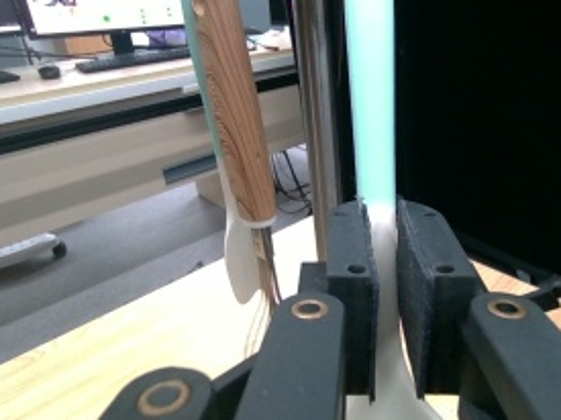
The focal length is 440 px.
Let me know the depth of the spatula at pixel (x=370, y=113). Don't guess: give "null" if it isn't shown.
Approximately 0.10 meters.
